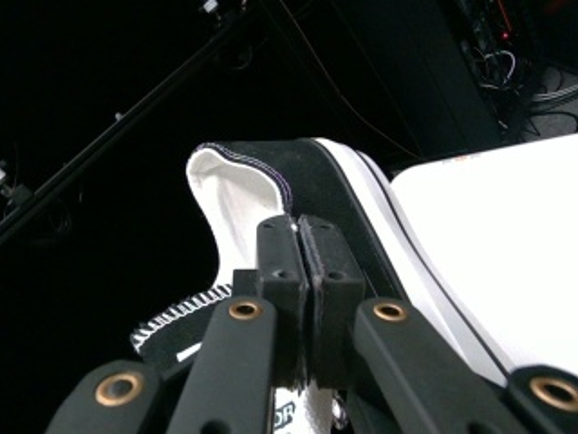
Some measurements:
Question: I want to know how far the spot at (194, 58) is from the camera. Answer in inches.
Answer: The camera is 46.8 in from the spot at (194, 58).

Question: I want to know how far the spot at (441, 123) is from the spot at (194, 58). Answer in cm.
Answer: Looks like 95.1 cm.

